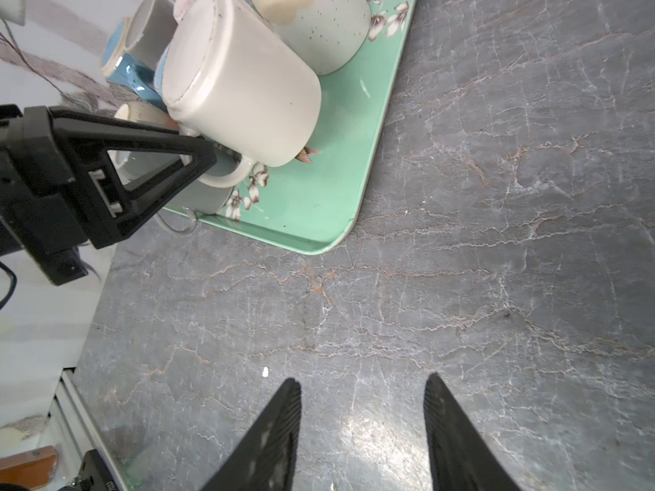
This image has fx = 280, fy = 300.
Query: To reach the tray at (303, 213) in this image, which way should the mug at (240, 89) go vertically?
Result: Down
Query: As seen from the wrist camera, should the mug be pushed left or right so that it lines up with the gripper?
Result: Right
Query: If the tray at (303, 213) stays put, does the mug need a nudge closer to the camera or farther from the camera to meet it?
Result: Farther
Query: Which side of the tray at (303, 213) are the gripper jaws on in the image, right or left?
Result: Right
